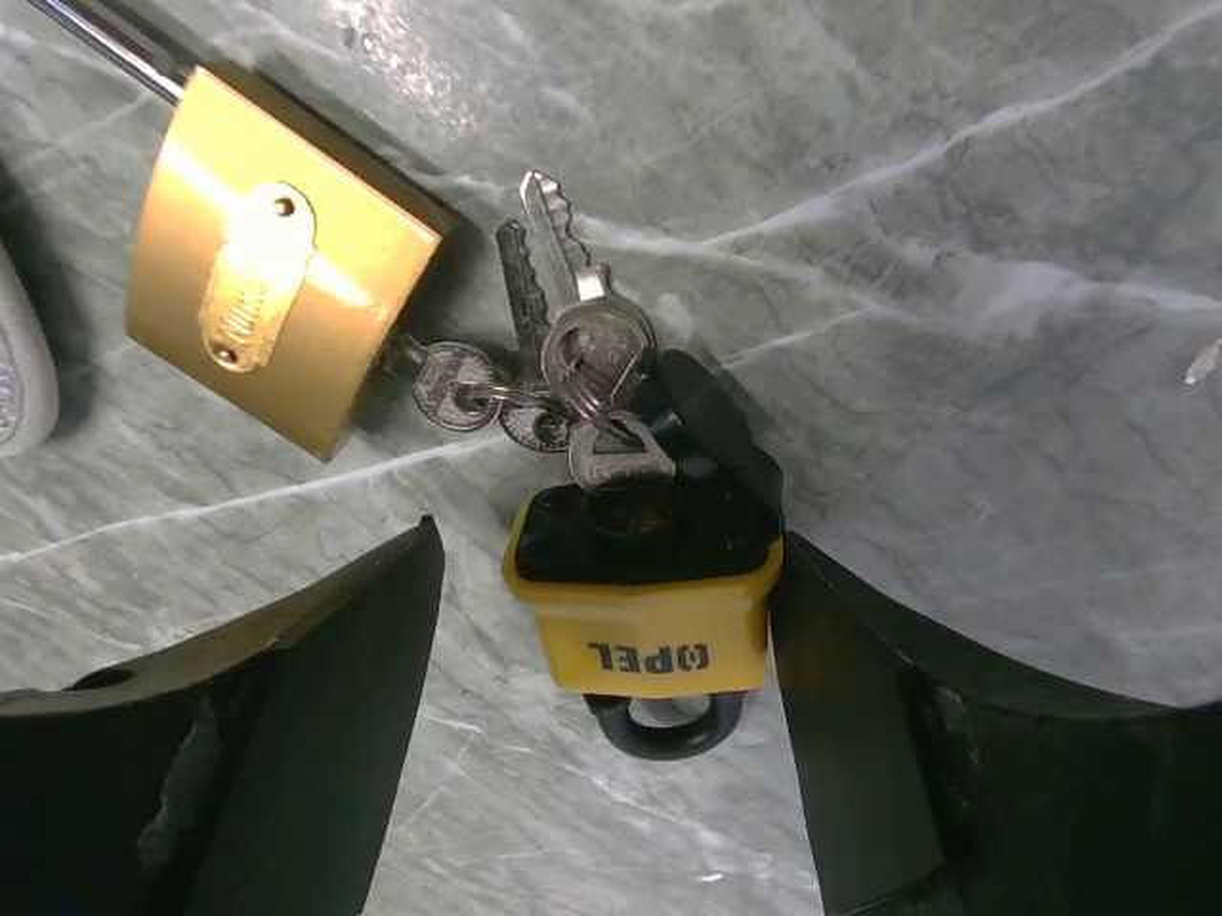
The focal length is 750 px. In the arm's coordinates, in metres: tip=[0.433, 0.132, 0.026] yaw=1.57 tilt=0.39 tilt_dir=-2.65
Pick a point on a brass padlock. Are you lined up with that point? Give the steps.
Brass padlock: pixel (277, 287)
Where the gripper would land: (598, 547)
Error right in the image ≈ -0.053 m
Error up in the image ≈ 0.052 m
Image right, in the arm's axes = (cos(yaw), sin(yaw)) = (cos(1.57), sin(1.57)) = (0.001, 1.000)
Image up, in the arm's axes = (-sin(yaw), cos(yaw)) = (-1.000, 0.001)
Move = error right · image right + error up · image up = -0.053 · (0.001, 1.000) + 0.052 · (-1.000, 0.001) = (-0.052, -0.053) m
Goal = tip + move = (0.433, 0.132) + (-0.052, -0.053) = (0.381, 0.079) m
Distance to move = √((-0.052)² + (-0.053)²) = 0.074 m
Lined up (within 0.02 m)? 0.074 ≥ 0.02, so no
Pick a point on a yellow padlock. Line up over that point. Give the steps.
Yellow padlock: pixel (648, 632)
Where the gripper would land: (598, 547)
Error right in the image ≈ 0.013 m
Error up in the image ≈ -0.004 m
Image right, in the arm's axes = (cos(yaw), sin(yaw)) = (cos(1.57), sin(1.57)) = (0.001, 1.000)
Image up, in the arm's axes = (-sin(yaw), cos(yaw)) = (-1.000, 0.001)
Move = error right · image right + error up · image up = 0.013 · (0.001, 1.000) + (-0.004) · (-1.000, 0.001) = (0.004, 0.013) m
Goal = tip + move = (0.433, 0.132) + (0.004, 0.013) = (0.437, 0.145) m
Distance to move = √(0.004² + 0.013²) = 0.014 m
Lined up to begin with (within 0.02 m)? 0.014 < 0.02, so yes
